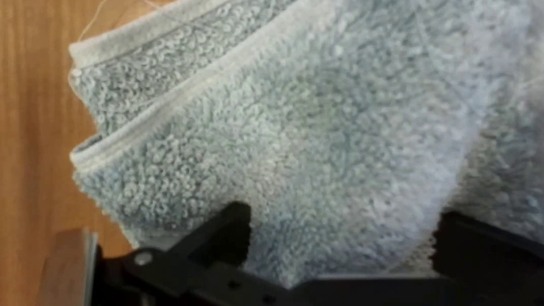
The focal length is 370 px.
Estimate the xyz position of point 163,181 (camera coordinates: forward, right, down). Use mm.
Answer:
(141, -41, 11)

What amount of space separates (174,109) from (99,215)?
57 millimetres

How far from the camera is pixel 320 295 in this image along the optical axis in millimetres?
82

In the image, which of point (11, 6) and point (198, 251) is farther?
point (11, 6)

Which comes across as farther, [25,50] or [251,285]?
[25,50]

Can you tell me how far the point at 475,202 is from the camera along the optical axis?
0.132m

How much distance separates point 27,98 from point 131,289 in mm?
95

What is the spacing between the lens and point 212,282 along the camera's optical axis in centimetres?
9.2

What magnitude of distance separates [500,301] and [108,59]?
13.4cm

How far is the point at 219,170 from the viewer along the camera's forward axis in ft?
0.466

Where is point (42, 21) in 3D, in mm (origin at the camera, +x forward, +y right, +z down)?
(136, -84, -48)

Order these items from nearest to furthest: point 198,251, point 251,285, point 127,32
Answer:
point 251,285 → point 198,251 → point 127,32

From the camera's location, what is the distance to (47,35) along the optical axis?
0.449ft

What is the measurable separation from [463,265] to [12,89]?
179mm

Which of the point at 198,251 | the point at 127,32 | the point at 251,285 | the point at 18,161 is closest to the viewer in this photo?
the point at 251,285

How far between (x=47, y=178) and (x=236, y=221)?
8.2cm

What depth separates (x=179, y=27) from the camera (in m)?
0.128

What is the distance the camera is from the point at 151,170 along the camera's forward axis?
139 mm

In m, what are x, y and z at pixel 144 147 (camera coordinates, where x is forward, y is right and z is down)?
(0.138, -0.047, -0.002)

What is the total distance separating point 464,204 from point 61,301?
128 mm

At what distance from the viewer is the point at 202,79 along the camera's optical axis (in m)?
0.133

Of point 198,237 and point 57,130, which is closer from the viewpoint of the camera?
point 198,237

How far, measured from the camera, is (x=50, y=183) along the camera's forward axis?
151mm
